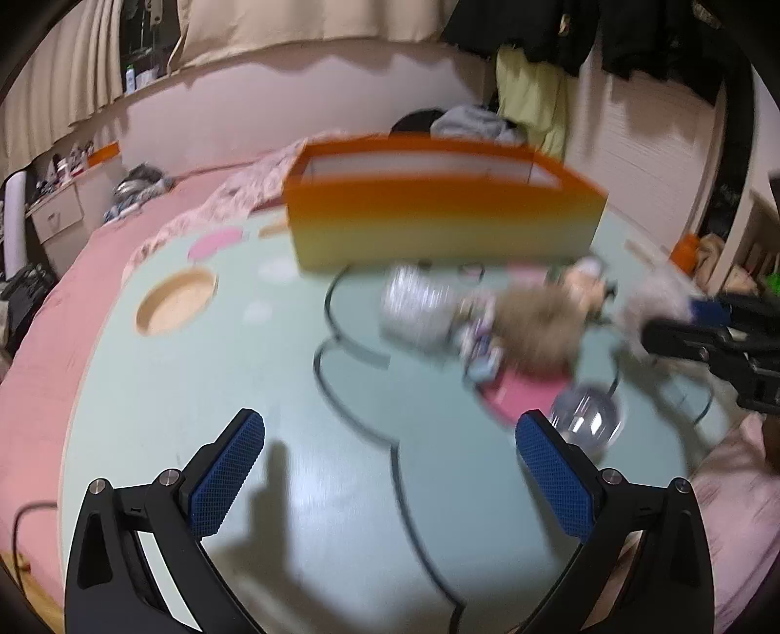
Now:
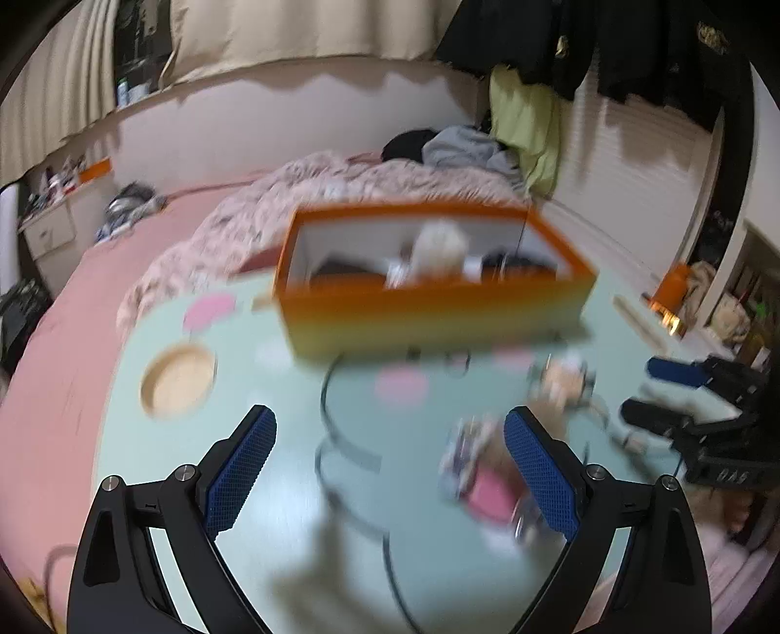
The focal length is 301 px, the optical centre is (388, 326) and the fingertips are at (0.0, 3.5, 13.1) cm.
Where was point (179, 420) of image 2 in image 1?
[173, 335]
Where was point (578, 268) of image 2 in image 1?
[588, 191]
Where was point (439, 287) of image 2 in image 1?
[450, 181]
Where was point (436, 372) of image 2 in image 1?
[448, 279]
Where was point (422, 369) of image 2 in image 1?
[434, 277]
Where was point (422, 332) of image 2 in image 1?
[434, 242]
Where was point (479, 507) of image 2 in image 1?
[501, 406]
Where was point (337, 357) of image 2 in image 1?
[344, 268]
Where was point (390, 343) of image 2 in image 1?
[400, 253]
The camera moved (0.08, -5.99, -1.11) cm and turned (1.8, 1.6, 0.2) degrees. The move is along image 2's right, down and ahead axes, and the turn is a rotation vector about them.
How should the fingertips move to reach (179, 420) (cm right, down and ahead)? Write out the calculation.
In image 1: (173, 335)
Lens distortion: too large to triangulate
Depth by eye ~ 18.6 cm
Right of the camera ~ -16.4 cm
Down from the camera ~ 7.4 cm
Offset = (right, down, depth) - fingertips = (-16.4, 7.4, 18.6) - (0.0, 3.5, 13.1) = (-16.4, 3.9, 5.5) cm
Between the fingers? no
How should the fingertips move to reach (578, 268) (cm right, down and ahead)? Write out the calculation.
In image 1: (588, 191)
Lens distortion: too large to triangulate
Depth by eye ~ 21.6 cm
Right of the camera ~ 16.2 cm
Down from the camera ~ -4.9 cm
Offset = (right, down, depth) - fingertips = (16.2, -4.9, 21.6) - (0.0, 3.5, 13.1) = (16.2, -8.4, 8.5) cm
Between the fingers? no
